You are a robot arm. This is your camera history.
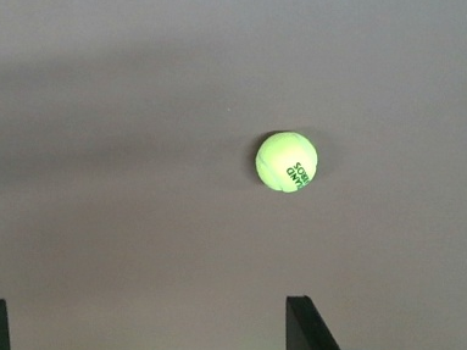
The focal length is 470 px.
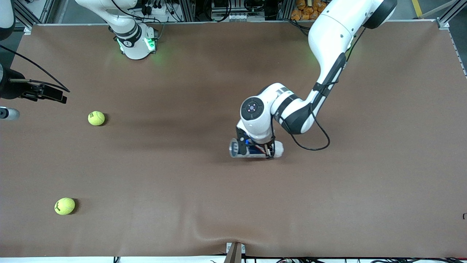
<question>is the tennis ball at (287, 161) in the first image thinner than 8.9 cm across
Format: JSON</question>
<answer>{"estimate": true}</answer>
